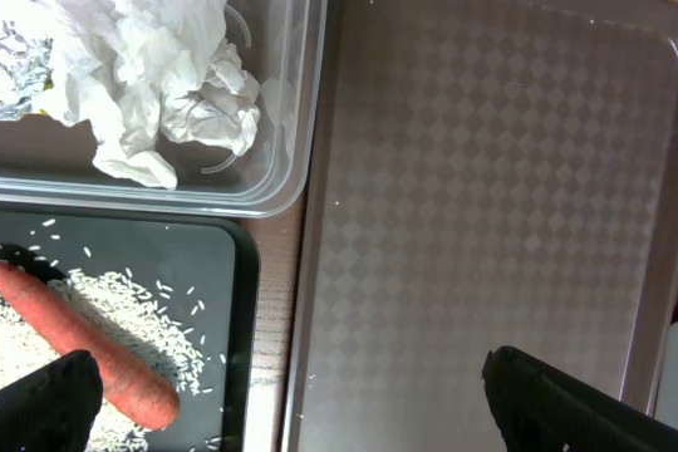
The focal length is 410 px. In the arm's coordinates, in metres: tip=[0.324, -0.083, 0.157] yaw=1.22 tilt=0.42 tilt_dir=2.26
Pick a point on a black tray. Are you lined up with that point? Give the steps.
Black tray: pixel (190, 251)
Where the gripper would land: (229, 255)
Offset right in the image ≈ -0.024 m
Offset up in the image ≈ 0.003 m
Image right, in the arm's axes = (cos(yaw), sin(yaw)) = (cos(1.22), sin(1.22)) = (0.344, 0.939)
Image up, in the arm's axes = (-sin(yaw), cos(yaw)) = (-0.939, 0.344)
Move = offset right · image right + offset up · image up = -0.024 · (0.344, 0.939) + 0.003 · (-0.939, 0.344) = (-0.011, -0.022) m
Goal = tip + move = (0.324, -0.083) + (-0.011, -0.022) = (0.313, -0.105) m
Length of the move = √((-0.011)² + (-0.022)²) = 0.025 m
Lined up (within 0.02 m)? 0.025 ≥ 0.02, so no
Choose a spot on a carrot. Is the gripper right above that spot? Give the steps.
Carrot: pixel (139, 391)
Where the gripper would land: (229, 255)
Offset right in the image ≈ -0.052 m
Offset up in the image ≈ -0.071 m
Image right, in the arm's axes = (cos(yaw), sin(yaw)) = (cos(1.22), sin(1.22)) = (0.344, 0.939)
Image up, in the arm's axes = (-sin(yaw), cos(yaw)) = (-0.939, 0.344)
Move = offset right · image right + offset up · image up = -0.052 · (0.344, 0.939) + (-0.071) · (-0.939, 0.344) = (0.049, -0.073) m
Goal = tip + move = (0.324, -0.083) + (0.049, -0.073) = (0.373, -0.156) m
Length of the move = √(0.049² + (-0.073)²) = 0.088 m
Lined up (within 0.02 m)? 0.088 ≥ 0.02, so no
